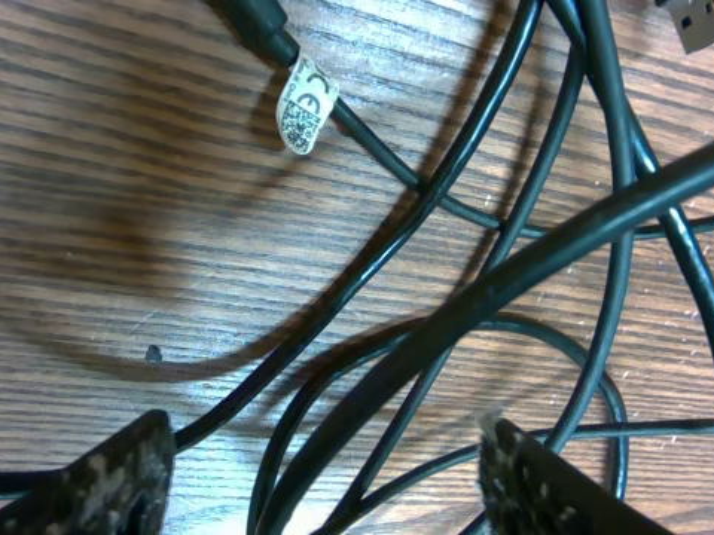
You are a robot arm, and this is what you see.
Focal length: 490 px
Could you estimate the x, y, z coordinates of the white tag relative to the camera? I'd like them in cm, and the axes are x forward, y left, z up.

[9.2, 0.4, 3.3]

